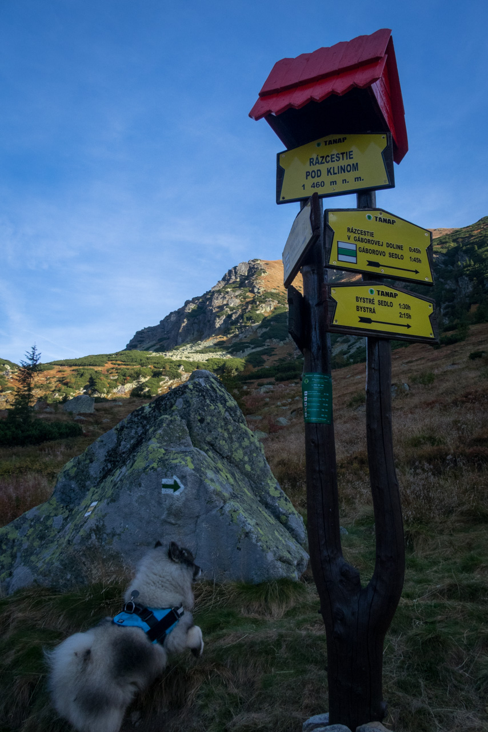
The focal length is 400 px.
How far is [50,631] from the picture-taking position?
367 centimetres

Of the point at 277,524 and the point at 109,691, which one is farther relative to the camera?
the point at 277,524

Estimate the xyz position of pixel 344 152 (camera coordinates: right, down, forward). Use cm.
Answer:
(84, -178, 332)

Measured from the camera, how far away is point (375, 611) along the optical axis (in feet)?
8.28

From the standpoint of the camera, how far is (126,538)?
170 inches

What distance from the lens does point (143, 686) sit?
2.75 meters

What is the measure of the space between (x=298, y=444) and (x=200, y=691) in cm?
1073

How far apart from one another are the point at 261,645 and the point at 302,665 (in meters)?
0.36

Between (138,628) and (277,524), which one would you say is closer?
(138,628)

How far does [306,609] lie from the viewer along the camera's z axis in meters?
4.03

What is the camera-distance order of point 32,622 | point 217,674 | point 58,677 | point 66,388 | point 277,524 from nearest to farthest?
point 58,677, point 217,674, point 32,622, point 277,524, point 66,388

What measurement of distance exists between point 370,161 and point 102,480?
16.5 ft

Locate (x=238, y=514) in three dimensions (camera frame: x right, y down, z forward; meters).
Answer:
(-0.07, 1.68, 4.50)

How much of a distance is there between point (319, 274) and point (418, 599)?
10.7 ft

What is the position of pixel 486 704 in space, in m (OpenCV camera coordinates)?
(1.54, 2.15, 2.52)

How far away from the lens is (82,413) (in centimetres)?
3045

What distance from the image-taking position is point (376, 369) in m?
2.79

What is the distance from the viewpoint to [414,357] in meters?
28.5

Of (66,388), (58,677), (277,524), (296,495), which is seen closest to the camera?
(58,677)

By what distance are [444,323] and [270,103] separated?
40271 mm

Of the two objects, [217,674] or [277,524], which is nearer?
[217,674]

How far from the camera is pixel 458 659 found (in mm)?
2953

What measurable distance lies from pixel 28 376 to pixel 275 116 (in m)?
27.6
